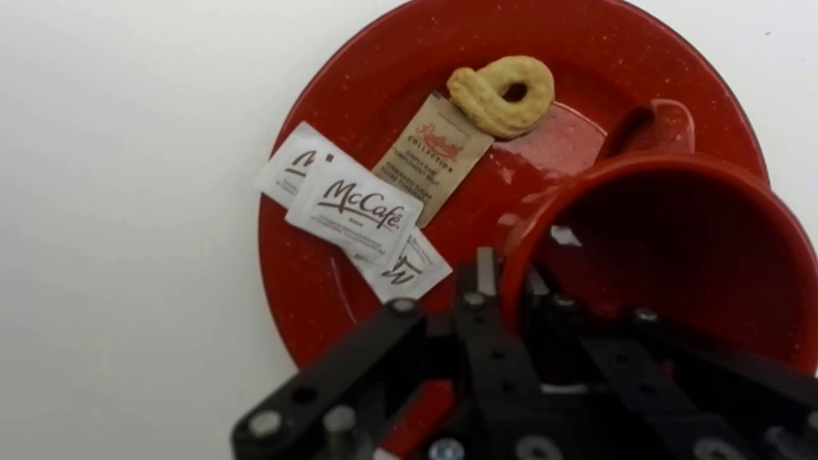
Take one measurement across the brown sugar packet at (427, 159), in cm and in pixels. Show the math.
Physical size ~ 5.3 cm
Edge pixels: (402, 189), (465, 116)
Apparent size = sqrt((465 - 402)**2 + (189 - 116)**2) = 96 px
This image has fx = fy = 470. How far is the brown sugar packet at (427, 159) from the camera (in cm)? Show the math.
Depth = focal length * physical size / apparent size = 470 * 5.3 / 96 = 25.9 cm
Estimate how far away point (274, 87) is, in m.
0.265
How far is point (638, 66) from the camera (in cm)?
24.1
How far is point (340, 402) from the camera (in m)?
0.089
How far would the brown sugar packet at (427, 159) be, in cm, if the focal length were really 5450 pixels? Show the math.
Depth = focal length * physical size / apparent size = 5450 * 5.3 / 96 = 300.9 cm
